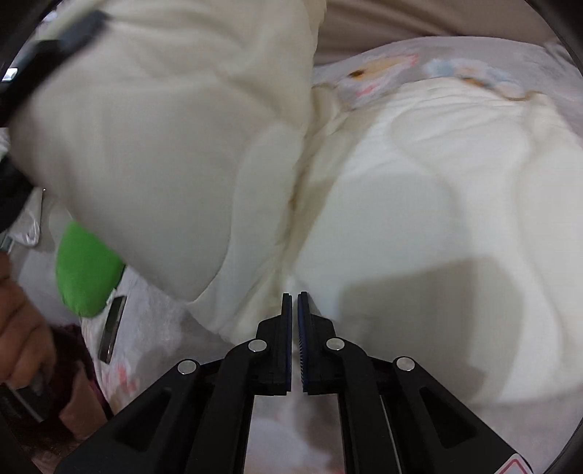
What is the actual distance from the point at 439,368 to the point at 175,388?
0.118 meters

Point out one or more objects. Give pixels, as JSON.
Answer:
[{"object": "green cushion", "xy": [86, 269]}]

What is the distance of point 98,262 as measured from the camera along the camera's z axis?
39.8 centimetres

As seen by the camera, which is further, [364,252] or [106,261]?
[106,261]

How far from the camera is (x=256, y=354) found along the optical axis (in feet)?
0.244

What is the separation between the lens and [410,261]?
4.70 inches

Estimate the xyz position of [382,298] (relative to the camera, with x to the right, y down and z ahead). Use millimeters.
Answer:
(53, 31, 121)

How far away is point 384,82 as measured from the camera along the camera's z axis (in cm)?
26.6

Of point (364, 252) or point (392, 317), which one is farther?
point (364, 252)

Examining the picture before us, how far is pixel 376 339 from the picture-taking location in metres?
0.112

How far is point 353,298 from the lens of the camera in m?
0.131

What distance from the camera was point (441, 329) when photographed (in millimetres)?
93

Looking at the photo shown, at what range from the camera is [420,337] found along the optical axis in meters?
0.099

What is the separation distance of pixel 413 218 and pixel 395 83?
10.85 inches

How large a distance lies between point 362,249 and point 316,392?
0.310 feet

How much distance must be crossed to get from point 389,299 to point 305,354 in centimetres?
6.6

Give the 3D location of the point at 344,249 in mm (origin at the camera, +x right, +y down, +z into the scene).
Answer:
(35, 3, 146)

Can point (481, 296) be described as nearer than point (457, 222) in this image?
Yes
